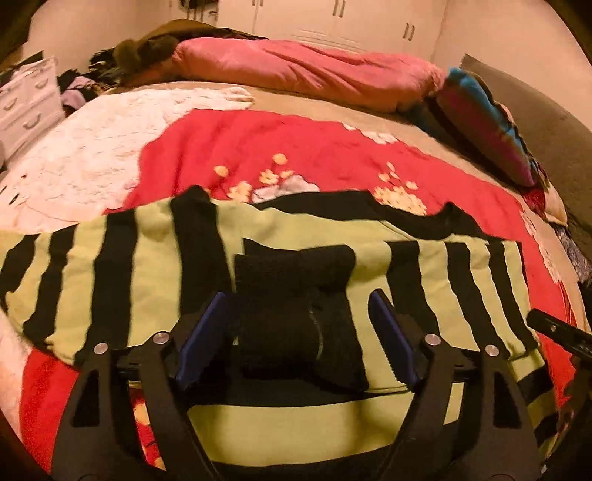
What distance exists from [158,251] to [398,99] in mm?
752

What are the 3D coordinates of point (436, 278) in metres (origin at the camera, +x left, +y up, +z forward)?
(-0.141, -0.043, 0.196)

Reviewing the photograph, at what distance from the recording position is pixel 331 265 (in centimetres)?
15.9

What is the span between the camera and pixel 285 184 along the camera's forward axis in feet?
0.834

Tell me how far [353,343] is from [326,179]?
19.6cm

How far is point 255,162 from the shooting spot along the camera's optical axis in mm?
271

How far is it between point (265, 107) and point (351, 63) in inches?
14.47

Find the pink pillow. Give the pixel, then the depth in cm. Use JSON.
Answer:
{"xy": [315, 70], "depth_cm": 53.1}

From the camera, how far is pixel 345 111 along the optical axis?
544mm

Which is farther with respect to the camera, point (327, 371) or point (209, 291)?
point (209, 291)

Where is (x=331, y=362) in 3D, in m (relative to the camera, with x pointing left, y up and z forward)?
(-0.022, -0.079, 0.125)

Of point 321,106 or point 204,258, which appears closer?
point 204,258

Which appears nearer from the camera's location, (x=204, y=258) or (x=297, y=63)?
(x=204, y=258)

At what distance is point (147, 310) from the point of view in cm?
13.0

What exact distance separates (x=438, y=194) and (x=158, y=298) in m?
0.390

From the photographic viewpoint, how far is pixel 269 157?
282 millimetres

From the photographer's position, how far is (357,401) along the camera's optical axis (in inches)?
4.68

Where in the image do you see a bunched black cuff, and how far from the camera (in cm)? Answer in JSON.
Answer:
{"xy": [296, 296], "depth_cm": 13.7}

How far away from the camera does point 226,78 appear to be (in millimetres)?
579
